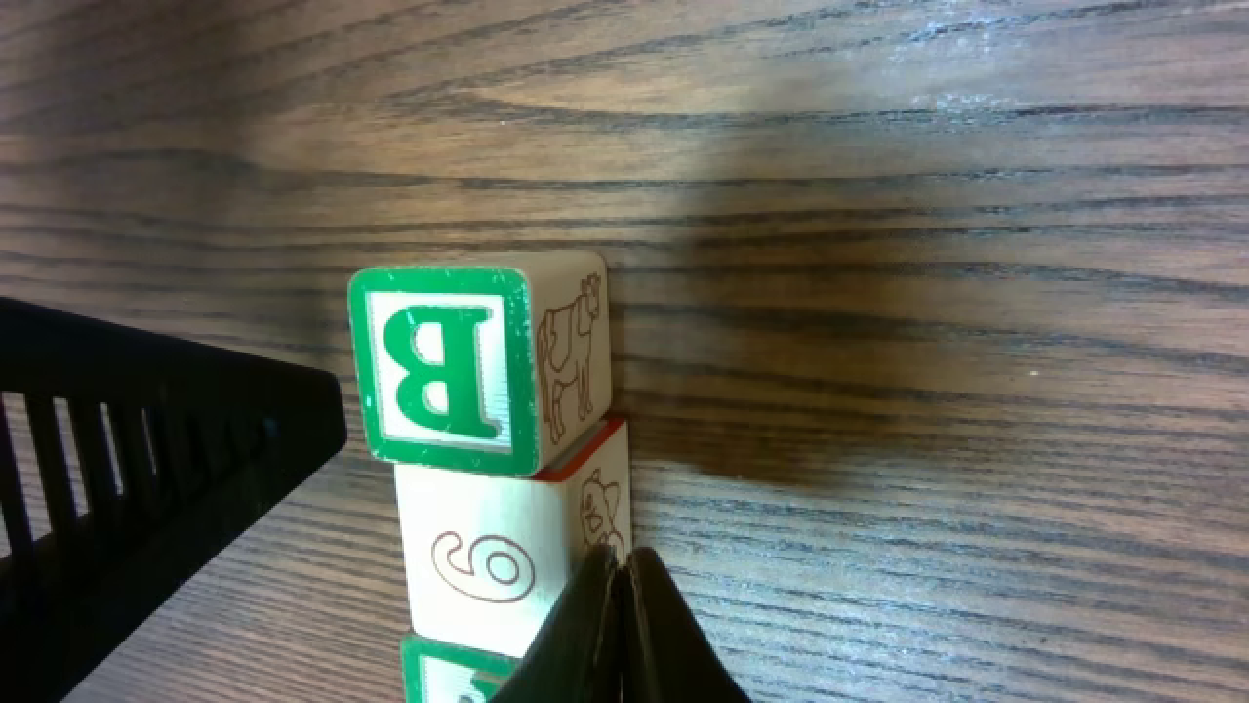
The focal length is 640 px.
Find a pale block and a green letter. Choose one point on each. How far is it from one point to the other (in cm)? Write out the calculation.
Pale block: at (500, 534), depth ≈ 9.3 cm
Green letter: at (457, 321), depth ≈ 8.7 cm
Gap in the image plane ≈ 3.1 cm
Depth gap = 9.3 - 8.7 = 0.6 cm
Distance = √(gap in the image plane² + depth gap²) = √(3.1² + 0.6²) = 3.2 cm
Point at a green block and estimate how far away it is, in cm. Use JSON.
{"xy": [453, 674], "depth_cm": 10.1}
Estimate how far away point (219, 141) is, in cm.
13.2
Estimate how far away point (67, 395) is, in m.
0.08
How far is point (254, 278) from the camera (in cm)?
13.7
